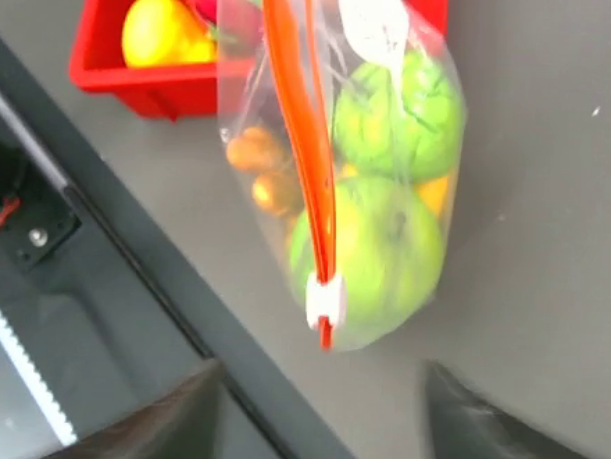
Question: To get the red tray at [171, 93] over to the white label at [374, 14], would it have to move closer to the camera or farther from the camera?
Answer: Closer.

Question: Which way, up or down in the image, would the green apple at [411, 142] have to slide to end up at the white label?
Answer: Up.

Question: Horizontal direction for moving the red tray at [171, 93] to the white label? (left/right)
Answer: Right.

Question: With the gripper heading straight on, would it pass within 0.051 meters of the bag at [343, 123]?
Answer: Yes.

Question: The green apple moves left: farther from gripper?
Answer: No.

